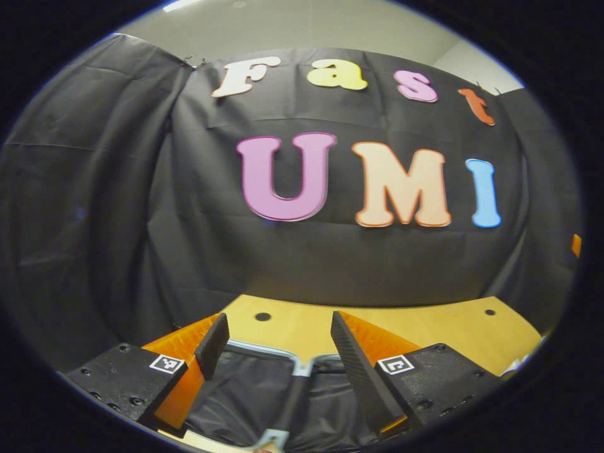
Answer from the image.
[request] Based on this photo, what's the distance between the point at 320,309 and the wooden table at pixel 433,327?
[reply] Approximately 15.4 in
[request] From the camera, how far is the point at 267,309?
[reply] Approximately 23.6 in
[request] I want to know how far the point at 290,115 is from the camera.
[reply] Approximately 22.1 in
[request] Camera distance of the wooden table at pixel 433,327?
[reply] Approximately 17.4 in
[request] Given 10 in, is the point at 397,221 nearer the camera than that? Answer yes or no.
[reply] No
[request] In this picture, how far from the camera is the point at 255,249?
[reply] Approximately 25.5 in
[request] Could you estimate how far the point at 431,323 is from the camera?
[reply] Approximately 18.4 in
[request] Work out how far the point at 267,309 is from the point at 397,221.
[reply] Approximately 20.5 in
